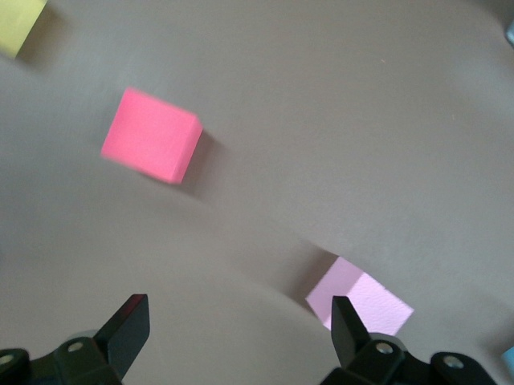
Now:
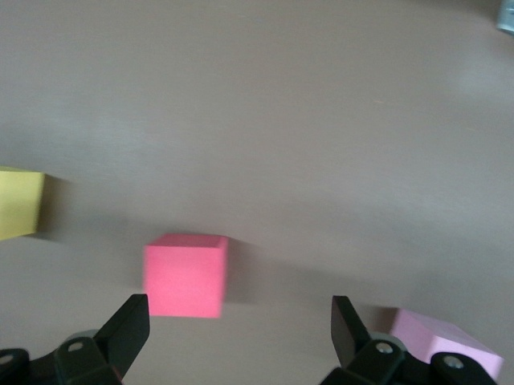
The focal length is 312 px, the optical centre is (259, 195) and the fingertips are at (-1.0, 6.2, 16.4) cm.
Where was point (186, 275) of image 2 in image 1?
[153, 130]
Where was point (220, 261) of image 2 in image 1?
[190, 129]
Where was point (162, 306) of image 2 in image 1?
[119, 149]
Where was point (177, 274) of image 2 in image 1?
[145, 126]
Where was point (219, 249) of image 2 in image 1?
[193, 117]
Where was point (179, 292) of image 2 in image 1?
[141, 143]
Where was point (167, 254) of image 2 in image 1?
[142, 105]
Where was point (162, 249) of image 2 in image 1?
[140, 99]
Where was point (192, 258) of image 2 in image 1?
[165, 116]
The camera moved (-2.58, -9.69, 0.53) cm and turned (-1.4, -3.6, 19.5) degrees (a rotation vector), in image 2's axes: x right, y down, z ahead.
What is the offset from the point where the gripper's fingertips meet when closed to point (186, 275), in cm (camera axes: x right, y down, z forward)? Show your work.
Same point in image 1: (153, 130)
Lens distortion: small
With the camera's turn undone = (153, 130) rotated by (1.4, 3.6, -19.5) degrees = (157, 159)
Parallax in y = 159 - 275 = -116 px
Pixels from centre = 159 - 195 = -36 px
Depth = (focal length * move down - pixels from centre * move ahead) / parallax = (312 * (-9.69) - (-36) * 0.53) / (-116) = (-3023.28 - (-19.08)) / (-116) = -3004.2 / (-116) = 25.9 cm
Right of the camera = (x - centre x) * depth / focal length = (186 - 259) * 25.9 / 312 = -6.1 cm
Down from the camera = (y - centre y) * depth / focal length = (275 - 195) * 25.9 / 312 = 6.6 cm
Offset = (right, down, depth) - fingertips = (-6.1, 6.6, 25.9) - (-1.0, 6.2, 16.4) = (-5.1, 0.4, 9.5) cm
Would closing now pinch that exact spot? no
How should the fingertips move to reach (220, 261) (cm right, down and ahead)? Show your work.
Same point in image 1: (190, 129)
Lens distortion: small
With the camera's turn undone = (190, 129) rotated by (1.4, 3.6, -19.5) degrees = (191, 145)
Parallax in y = 145 - 261 = -116 px
Pixels from centre = 145 - 195 = -50 px
Depth = (focal length * move down - pixels from centre * move ahead) / parallax = (312 * (-9.69) - (-50) * 0.53) / (-116) = (-3023.28 - (-26.5)) / (-116) = -2996.78 / (-116) = 25.8 cm
Right of the camera = (x - centre x) * depth / focal length = (220 - 259) * 25.8 / 312 = -3.2 cm
Down from the camera = (y - centre y) * depth / focal length = (261 - 195) * 25.8 / 312 = 5.5 cm
Offset = (right, down, depth) - fingertips = (-3.2, 5.5, 25.8) - (-1.0, 6.2, 16.4) = (-2.2, -0.7, 9.4) cm
Would closing now pinch that exact spot? no
